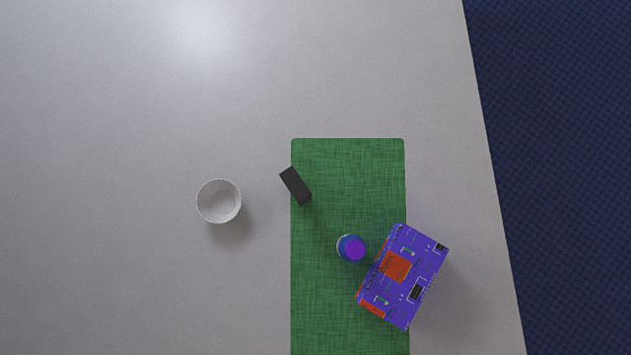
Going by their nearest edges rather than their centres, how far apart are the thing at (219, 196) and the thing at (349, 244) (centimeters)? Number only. 18.4
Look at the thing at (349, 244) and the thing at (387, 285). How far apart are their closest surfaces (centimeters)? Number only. 3.1
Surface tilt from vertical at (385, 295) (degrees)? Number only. 90
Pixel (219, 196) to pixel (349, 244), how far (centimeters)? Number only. 28.4
